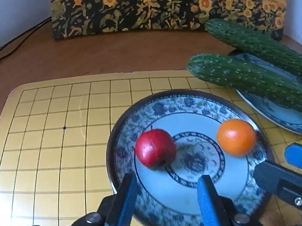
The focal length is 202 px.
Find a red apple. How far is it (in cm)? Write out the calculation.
Pixel: (155, 148)
Endpoints: (145, 131), (166, 166)
Span in pixels = sqrt((166 - 145)^2 + (166 - 131)^2) = 41 px
Actual span: about 3.1 cm
Depth = focal length * actual span / span in pixels = 202 * 3.1 / 41 = 15.3 cm
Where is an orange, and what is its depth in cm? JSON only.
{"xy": [236, 136], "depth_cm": 15.7}
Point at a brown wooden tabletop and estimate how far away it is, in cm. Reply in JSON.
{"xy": [115, 58], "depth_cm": 26.7}
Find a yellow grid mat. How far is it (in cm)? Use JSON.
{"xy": [49, 133], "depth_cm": 17.6}
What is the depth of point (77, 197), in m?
0.144
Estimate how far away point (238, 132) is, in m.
0.158
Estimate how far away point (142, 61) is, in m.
0.266
